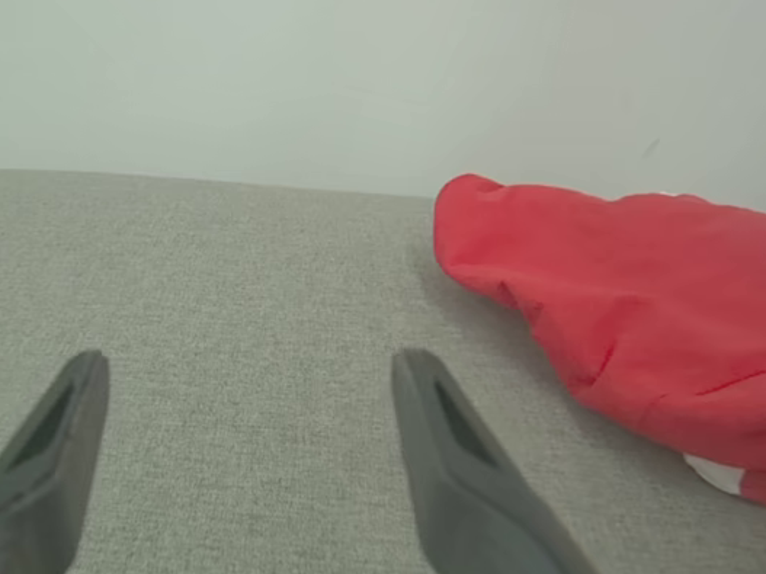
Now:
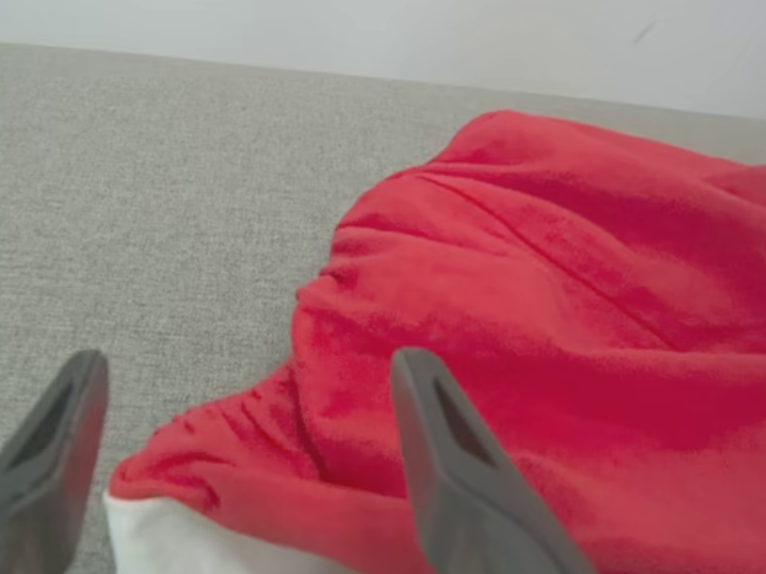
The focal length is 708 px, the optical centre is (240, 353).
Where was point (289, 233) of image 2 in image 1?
[352, 341]
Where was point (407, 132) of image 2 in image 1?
hidden
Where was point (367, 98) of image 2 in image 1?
[406, 219]
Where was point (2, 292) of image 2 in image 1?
[122, 393]
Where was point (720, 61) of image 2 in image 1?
[721, 170]
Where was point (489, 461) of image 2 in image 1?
on the gripper
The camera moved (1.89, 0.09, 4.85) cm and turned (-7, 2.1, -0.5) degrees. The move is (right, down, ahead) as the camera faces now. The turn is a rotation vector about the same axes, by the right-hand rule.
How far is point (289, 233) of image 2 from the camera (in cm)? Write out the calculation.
In image 1: (352, 341)
Lens distortion: small
Corrected for the turn = (352, 341) rotated by (7, -2.1, 0.5) degrees = (327, 255)
Parallax in x = 327 - 289 = 38 px
Pixels from centre = 327 - 240 = 87 px
Depth = (focal length * move right - pixels from centre * move ahead) / parallax = (708 * 1.89 - 87 * 4.85) / 38 = (1338.12 - 421.95) / 38 = 916.17 / 38 = 24.1 cm
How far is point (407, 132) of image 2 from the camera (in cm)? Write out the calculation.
In image 1: hidden, so can't triangulate
Depth by eye ~ 31.6 cm
